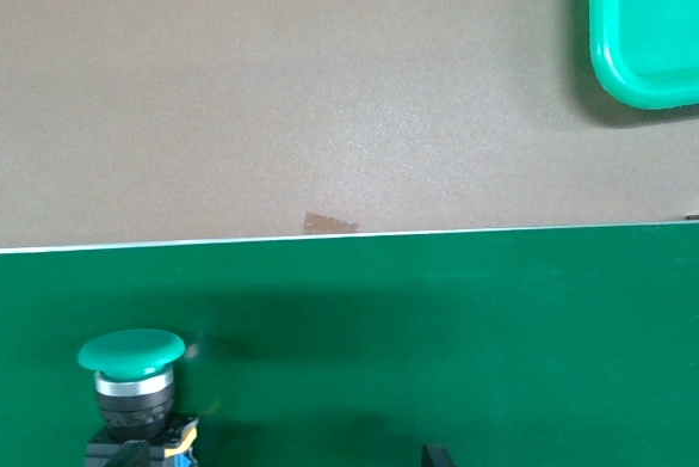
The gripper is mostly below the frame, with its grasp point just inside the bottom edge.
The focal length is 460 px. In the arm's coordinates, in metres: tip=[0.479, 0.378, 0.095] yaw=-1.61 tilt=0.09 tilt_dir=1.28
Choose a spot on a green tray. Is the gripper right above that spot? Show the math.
Green tray: pixel (644, 41)
Where the gripper would land: (299, 426)
Gap right in the picture: about 0.168 m
Gap up in the picture: about 0.174 m
Picture right, in the arm's axes = (cos(yaw), sin(yaw)) = (cos(-1.61), sin(-1.61)) = (-0.039, -0.999)
Picture up, in the arm's axes = (-sin(yaw), cos(yaw)) = (0.999, -0.039)
Move = gap right * picture right + gap up * picture up = 0.168 * (-0.039, -0.999) + 0.174 * (0.999, -0.039) = (0.167, -0.175) m
New position = tip + move = (0.479, 0.378) + (0.167, -0.175) = (0.646, 0.203) m
Distance to move = sqrt(0.167^2 + (-0.175)^2) = 0.242 m
Lined up (within 0.02 m)? 0.242 >= 0.02, so no
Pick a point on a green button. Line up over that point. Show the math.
Green button: pixel (128, 355)
Where the gripper would land: (299, 426)
Gap right in the picture: about -0.060 m
Gap up in the picture: about 0.035 m
Picture right, in the arm's axes = (cos(yaw), sin(yaw)) = (cos(-1.61), sin(-1.61)) = (-0.039, -0.999)
Picture up, in the arm's axes = (-sin(yaw), cos(yaw)) = (0.999, -0.039)
Move = gap right * picture right + gap up * picture up = -0.060 * (-0.039, -0.999) + 0.035 * (0.999, -0.039) = (0.037, 0.059) m
New position = tip + move = (0.479, 0.378) + (0.037, 0.059) = (0.516, 0.437) m
Distance to move = sqrt(0.037^2 + 0.059^2) = 0.070 m
Already lined up (within 0.02 m)? 0.070 >= 0.02, so no
